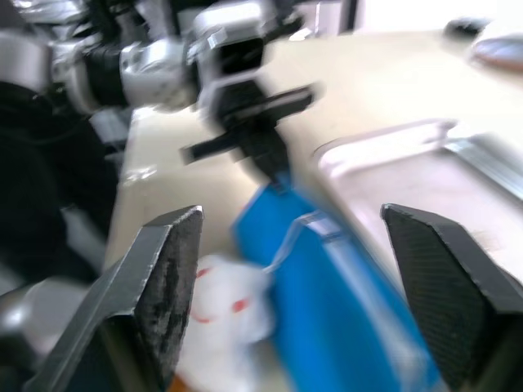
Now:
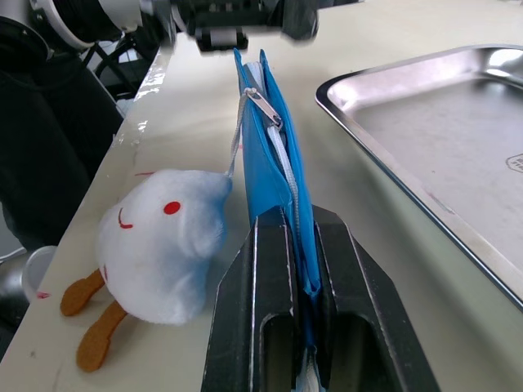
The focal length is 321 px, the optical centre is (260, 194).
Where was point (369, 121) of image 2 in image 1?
[354, 186]
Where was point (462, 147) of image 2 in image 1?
hidden
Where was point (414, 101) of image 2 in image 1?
[389, 168]
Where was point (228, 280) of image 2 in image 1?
on the gripper
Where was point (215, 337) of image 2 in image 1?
on the gripper
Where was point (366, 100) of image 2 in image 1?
[351, 165]
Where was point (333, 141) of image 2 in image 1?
[327, 207]
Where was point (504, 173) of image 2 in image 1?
hidden
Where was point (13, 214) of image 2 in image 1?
out of view
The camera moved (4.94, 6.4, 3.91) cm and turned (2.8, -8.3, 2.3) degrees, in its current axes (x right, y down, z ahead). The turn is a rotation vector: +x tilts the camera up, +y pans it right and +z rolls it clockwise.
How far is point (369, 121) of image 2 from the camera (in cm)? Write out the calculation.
In image 1: (354, 186)
Lens distortion: small
Without the rotation = (354, 186) rotated by (-2.8, 8.3, -2.3) degrees = (407, 197)
Parallax in y = 197 − 121 = 76 px
Pixels from centre = 197 − 194 = 3 px
Depth = (focal length × move down − pixels from centre × move ahead) ÷ parallax = (321 × 6.4 − 3 × 3.91) ÷ 76 = (2054.4 − 11.73) ÷ 76 = 2042.67 ÷ 76 = 26.9 cm
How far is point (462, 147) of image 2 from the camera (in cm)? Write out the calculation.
In image 1: hidden, so can't triangulate
Estimated depth ≈ 22.0 cm
